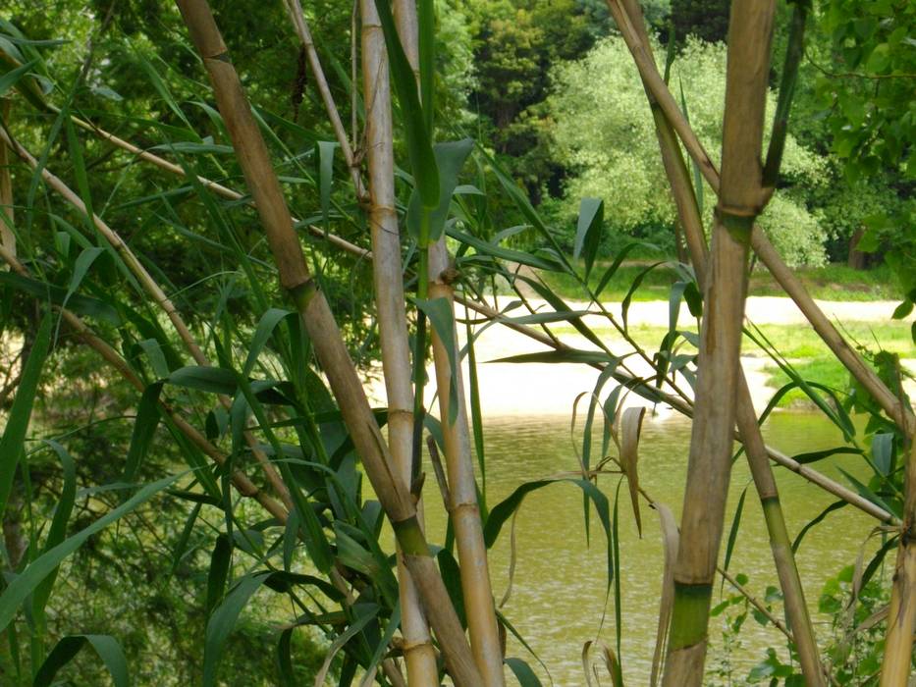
Measured from the camera, pixel (752, 132) is 7.2 ft away.
In camera coordinates, the bamboo cane at pixel (511, 325) has a depth of 7.7 ft.
distance from the bamboo cane at pixel (511, 325) to pixel (462, 504) is roughly 0.8 ft
The estimated depth of pixel (724, 432) from the camera is 7.2 ft.
In this image, the depth of pixel (462, 504) is roughly 7.5 ft.
In this image, the depth of pixel (451, 156) is roughly 7.5 ft.
